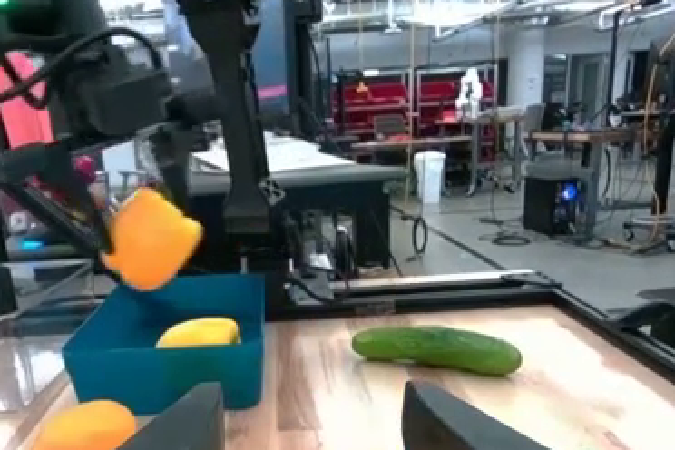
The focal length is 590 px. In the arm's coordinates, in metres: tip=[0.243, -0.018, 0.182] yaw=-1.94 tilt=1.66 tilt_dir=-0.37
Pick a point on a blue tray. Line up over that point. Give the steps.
Blue tray: at (131, 372)
Going straight down, the gripper lands: below the picture
Error right in the picture: about -0.133 m
Error up in the picture: about 0.393 m
Picture right, in the arm's axes = (cos(yaw), sin(yaw)) = (cos(-1.94), sin(-1.94)) = (-0.361, -0.933)
Picture up, in the arm's axes = (-sin(yaw), cos(yaw)) = (0.933, -0.361)
Move = error right * picture right + error up * picture up = -0.133 * (-0.361, -0.933) + 0.393 * (0.933, -0.361) = (0.415, -0.018) m
Goal = tip + move = (0.243, -0.018) + (0.415, -0.018) = (0.658, -0.036) m
Distance to move = sqrt(0.415^2 + (-0.018)^2) = 0.415 m
Lined up before the move (within 0.02 m)? 0.415 >= 0.02, so no
